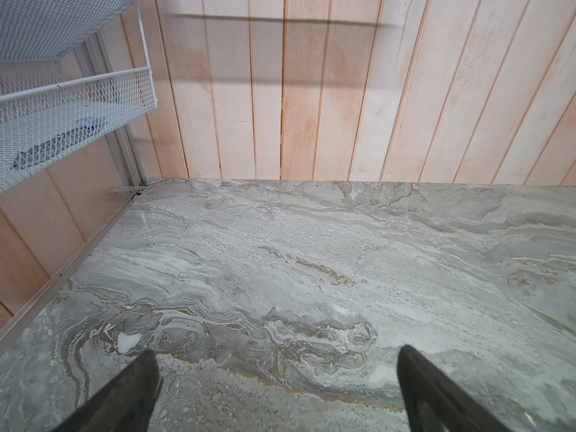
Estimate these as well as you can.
- the surface at (187, 103) distance to camera: 41 centimetres
- the surface at (296, 328) camera depth: 23 centimetres
- foreground pick, the surface at (335, 17) vs the surface at (189, 157): The surface at (335, 17)
- the surface at (241, 242) z distance from camera: 32 centimetres
- sensor-to-surface at (415, 270) distance: 29 centimetres
- d(the surface at (213, 349), the surface at (187, 103)): 36 centimetres
